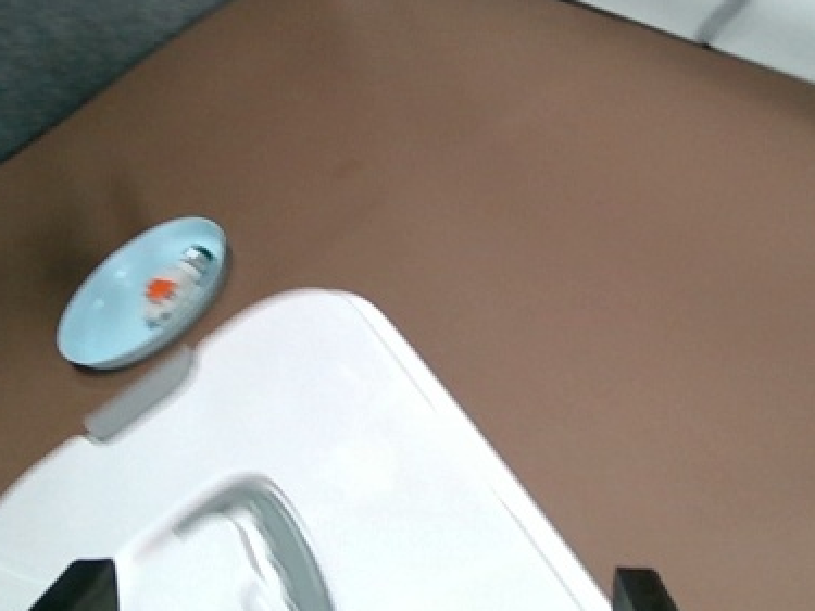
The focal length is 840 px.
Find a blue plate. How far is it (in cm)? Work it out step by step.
Pixel: (103, 333)
Endpoints: (75, 364), (215, 224)
Size in the image = √((215 - 75)² + (364 - 224)²) = 198 px
Actual size ≈ 18.2 cm
Distance = focal length · actual size / size in the image = 840 · 18.2 / 198 = 77.2 cm
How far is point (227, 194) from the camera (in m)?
0.899
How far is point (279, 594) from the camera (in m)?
0.297
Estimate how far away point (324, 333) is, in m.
0.390
